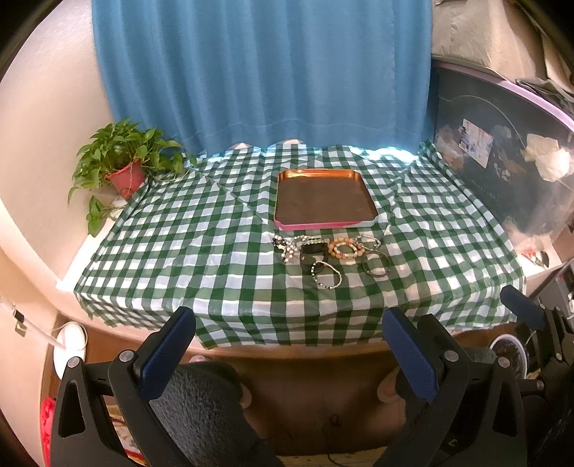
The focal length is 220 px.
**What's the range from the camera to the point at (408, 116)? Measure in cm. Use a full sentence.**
Seen from the camera, the point at (408, 116) lies at a depth of 62.9 centimetres.

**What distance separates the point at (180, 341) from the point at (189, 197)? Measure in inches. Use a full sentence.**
The distance from the point at (180, 341) to the point at (189, 197) is 24.8 inches.

